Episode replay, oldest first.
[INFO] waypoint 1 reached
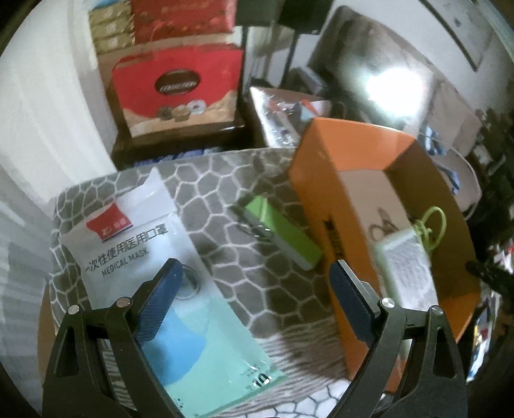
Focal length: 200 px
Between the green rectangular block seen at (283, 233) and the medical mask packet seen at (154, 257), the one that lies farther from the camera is the green rectangular block.
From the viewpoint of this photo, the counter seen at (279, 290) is 19.8 centimetres away.
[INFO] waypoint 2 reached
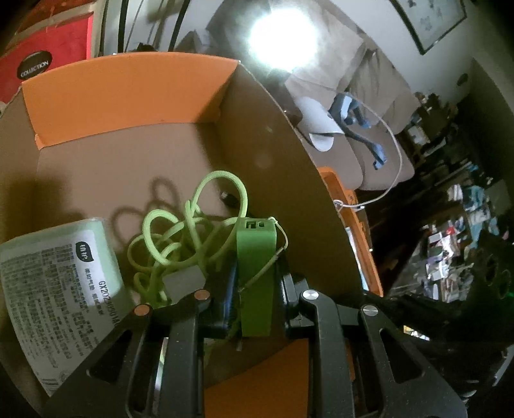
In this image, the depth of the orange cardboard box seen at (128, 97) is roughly 14.8 centimetres.
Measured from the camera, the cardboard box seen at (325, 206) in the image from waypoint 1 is 19.2 centimetres away.
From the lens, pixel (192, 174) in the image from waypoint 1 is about 24.8 centimetres away.
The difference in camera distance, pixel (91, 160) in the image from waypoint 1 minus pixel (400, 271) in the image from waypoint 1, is 20.0 centimetres.
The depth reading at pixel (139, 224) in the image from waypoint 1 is 19.0 centimetres.
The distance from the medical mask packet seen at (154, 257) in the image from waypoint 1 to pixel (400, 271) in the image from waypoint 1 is 23.0 centimetres.
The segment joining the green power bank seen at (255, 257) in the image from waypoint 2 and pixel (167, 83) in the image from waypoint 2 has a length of 18.4 centimetres.
